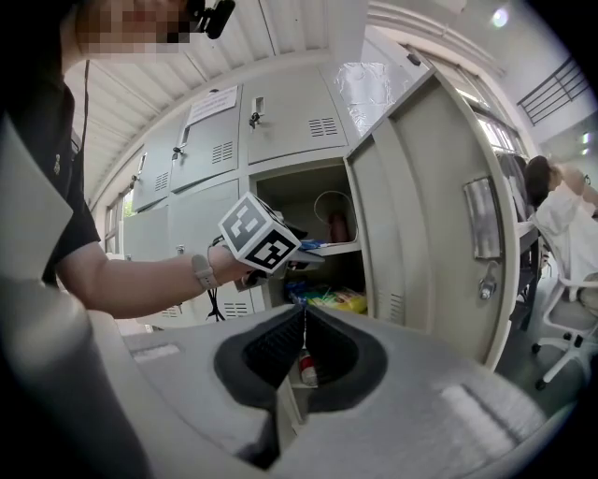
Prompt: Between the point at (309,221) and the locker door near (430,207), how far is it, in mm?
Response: 585

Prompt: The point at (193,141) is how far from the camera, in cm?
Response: 35.8

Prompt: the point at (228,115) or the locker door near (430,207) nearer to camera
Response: locker door near (430,207)

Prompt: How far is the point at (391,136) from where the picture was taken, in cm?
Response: 17.7

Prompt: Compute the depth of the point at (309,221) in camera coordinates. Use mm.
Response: 722

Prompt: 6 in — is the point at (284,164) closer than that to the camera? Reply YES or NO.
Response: NO

